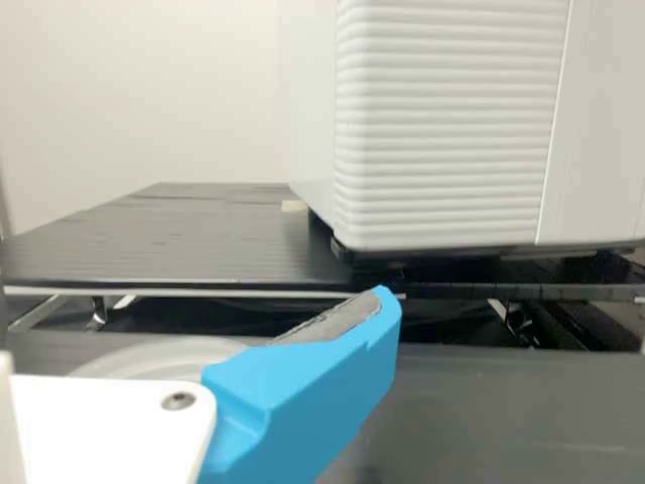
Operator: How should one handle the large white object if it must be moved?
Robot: Support it firmly from beneath on both sides and keep it level while lifting.
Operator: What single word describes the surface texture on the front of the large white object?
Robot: Ribbed
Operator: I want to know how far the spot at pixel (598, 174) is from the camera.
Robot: 28.0 centimeters
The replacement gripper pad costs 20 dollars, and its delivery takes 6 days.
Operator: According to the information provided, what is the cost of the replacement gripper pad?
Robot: 20 dollars
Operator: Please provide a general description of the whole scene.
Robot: A large white, box-like object with a ribbed front stands on a black surface against a pale wall. A second dark surface lies below it, with metal supports visible between the two levels. A blue gripper finger with a grey pad and a white mounting piece appear in the foreground.
